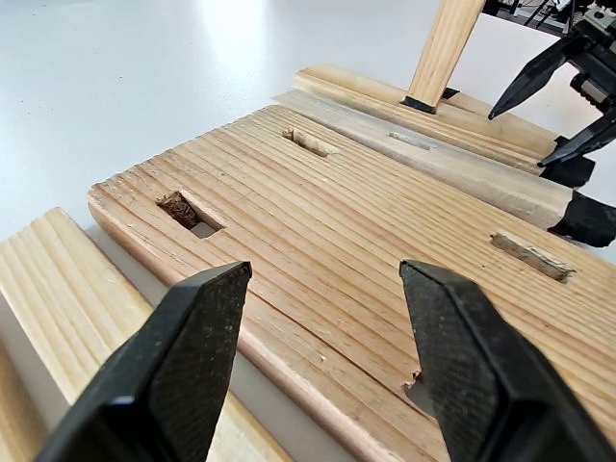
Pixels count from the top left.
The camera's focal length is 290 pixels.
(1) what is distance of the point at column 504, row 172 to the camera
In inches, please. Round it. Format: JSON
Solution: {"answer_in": 8}
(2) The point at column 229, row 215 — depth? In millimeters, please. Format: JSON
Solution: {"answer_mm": 150}
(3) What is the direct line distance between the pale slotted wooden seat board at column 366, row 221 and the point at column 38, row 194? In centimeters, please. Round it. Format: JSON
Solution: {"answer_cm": 19}
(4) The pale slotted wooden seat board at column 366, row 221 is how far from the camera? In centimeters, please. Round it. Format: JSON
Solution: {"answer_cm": 16}
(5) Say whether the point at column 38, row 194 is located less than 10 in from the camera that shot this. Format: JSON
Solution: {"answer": true}
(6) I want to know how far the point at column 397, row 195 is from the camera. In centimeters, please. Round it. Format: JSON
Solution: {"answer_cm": 17}
